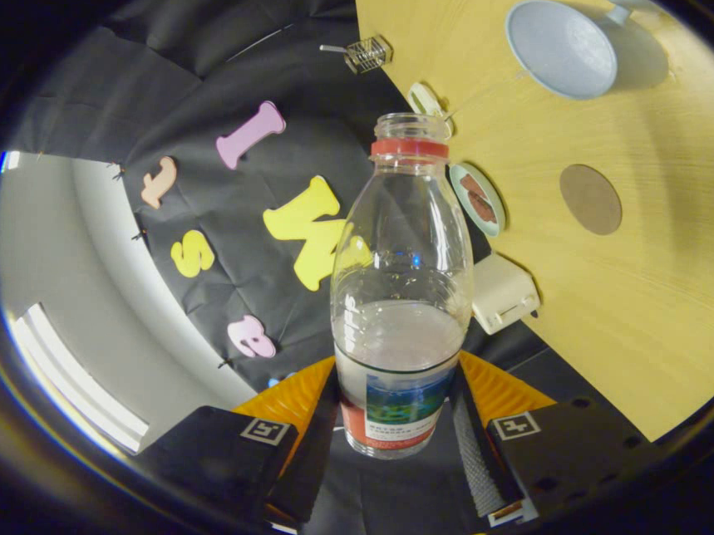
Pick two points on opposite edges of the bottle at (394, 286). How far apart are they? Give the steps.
Real size: about 5.3 cm
Edges: (331, 286), (471, 286)
Apparent size = 471 - 331 = 140 px
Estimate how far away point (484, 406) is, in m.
0.081
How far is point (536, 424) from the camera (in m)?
0.059
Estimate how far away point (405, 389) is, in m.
0.095
